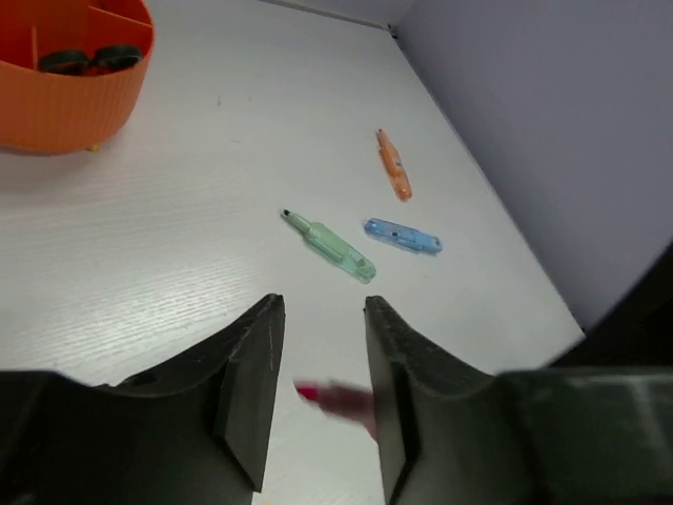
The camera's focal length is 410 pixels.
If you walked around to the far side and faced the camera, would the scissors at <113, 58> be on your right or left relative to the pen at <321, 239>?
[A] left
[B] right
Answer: B
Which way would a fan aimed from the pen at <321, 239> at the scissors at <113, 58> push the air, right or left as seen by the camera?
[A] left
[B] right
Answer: A
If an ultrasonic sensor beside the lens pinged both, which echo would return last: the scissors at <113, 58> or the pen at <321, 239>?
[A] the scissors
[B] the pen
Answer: B
